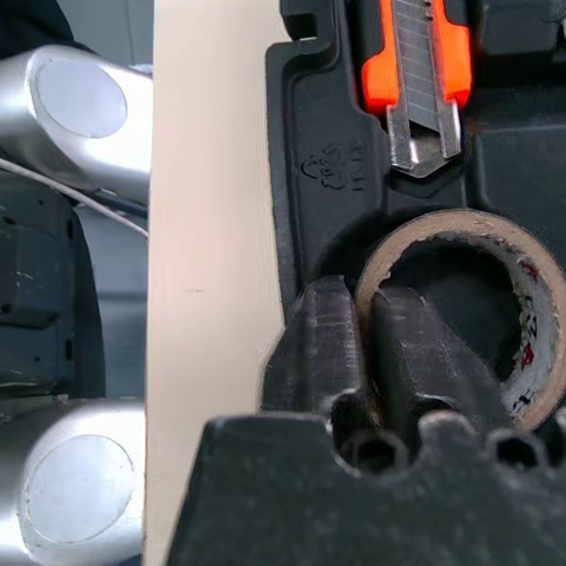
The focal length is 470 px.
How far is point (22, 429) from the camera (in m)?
0.252
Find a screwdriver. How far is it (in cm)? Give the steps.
Location: (413, 41)
Endpoints: (361, 90), (471, 85)
Span in pixels = sqrt((471 - 361)^2 + (90 - 85)^2) = 110 px
Physical span: about 2.7 cm
Depth = focal length * physical span / span in pixels = 470 * 2.7 / 110 = 11.5 cm
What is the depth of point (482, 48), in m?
0.117
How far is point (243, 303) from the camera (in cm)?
13.4
